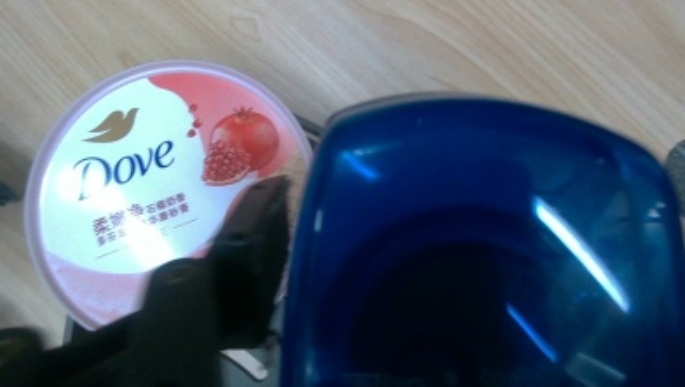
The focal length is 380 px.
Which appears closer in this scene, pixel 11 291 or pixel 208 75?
pixel 208 75

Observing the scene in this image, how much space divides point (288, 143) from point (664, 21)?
23.5 centimetres

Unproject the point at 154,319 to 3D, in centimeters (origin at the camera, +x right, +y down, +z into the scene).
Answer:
(-3.1, 2.1, 6.3)

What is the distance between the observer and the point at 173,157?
4.90 inches

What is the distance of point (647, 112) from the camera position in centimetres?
20.9

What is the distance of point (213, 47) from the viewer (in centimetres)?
20.5

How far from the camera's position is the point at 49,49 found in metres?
0.20

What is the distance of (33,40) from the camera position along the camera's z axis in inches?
7.95

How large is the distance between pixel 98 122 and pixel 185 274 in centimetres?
8.3

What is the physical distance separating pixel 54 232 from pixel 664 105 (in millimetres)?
292

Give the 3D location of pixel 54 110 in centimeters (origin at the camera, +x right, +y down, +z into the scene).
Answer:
(-15.3, -4.4, 19.8)

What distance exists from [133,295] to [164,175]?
0.130 feet

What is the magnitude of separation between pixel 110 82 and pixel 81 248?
56 mm

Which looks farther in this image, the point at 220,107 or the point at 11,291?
the point at 11,291

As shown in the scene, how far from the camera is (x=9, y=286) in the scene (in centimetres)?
18.7

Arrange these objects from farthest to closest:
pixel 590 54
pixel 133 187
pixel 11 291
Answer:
1. pixel 590 54
2. pixel 11 291
3. pixel 133 187

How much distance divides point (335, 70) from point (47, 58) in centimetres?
15.6

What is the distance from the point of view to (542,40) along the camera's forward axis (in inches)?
8.31

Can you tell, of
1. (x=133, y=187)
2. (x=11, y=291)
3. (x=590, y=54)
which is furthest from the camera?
(x=590, y=54)

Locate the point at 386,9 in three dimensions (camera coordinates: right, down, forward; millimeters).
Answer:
(24, -103, 210)

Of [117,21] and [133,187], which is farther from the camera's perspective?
[117,21]

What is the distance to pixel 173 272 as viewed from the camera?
0.07 metres

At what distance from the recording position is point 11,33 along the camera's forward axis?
20.2 cm
